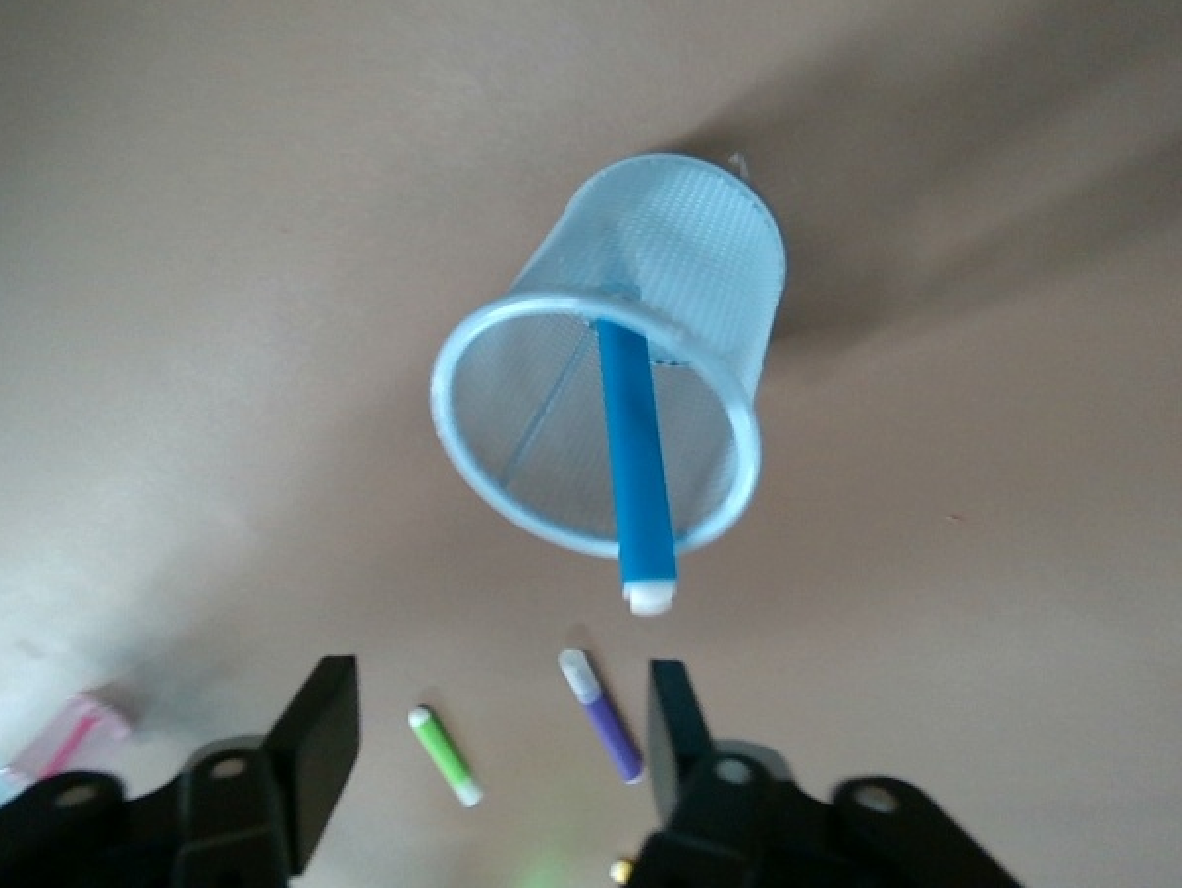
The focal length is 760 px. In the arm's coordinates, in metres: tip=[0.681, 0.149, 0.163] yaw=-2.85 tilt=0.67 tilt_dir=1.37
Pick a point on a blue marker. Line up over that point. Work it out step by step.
Blue marker: at (635, 464)
Going straight down, the gripper lands at: (609, 468)
Offset right in the image: about 0.007 m
Offset up in the image: about 0.003 m
Image right, in the arm's axes = (cos(yaw), sin(yaw)) = (cos(-2.85), sin(-2.85)) = (-0.958, -0.287)
Image up, in the arm's axes = (-sin(yaw), cos(yaw)) = (0.287, -0.958)
Move = offset right * image right + offset up * image up = 0.007 * (-0.958, -0.287) + 0.003 * (0.287, -0.958) = (-0.006, -0.005) m
Goal = tip + move = (0.681, 0.149) + (-0.006, -0.005) = (0.675, 0.144) m
Length of the move = sqrt((-0.006)^2 + (-0.005)^2) = 0.008 m
Lined up before the move (within 0.02 m)? 0.008 < 0.02, so yes
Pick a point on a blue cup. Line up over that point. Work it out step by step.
Blue cup: at (517, 368)
Going straight down, the gripper lands at: (609, 468)
Offset right in the image: about -0.039 m
Offset up in the image: about 0.006 m
Image right, in the arm's axes = (cos(yaw), sin(yaw)) = (cos(-2.85), sin(-2.85)) = (-0.958, -0.287)
Image up, in the arm's axes = (-sin(yaw), cos(yaw)) = (0.287, -0.958)
Move = offset right * image right + offset up * image up = -0.039 * (-0.958, -0.287) + 0.006 * (0.287, -0.958) = (0.039, 0.005) m
Goal = tip + move = (0.681, 0.149) + (0.039, 0.005) = (0.720, 0.154) m
Length of the move = sqrt(0.039^2 + 0.005^2) = 0.039 m
Lined up before the move (within 0.02 m)? 0.039 >= 0.02, so no
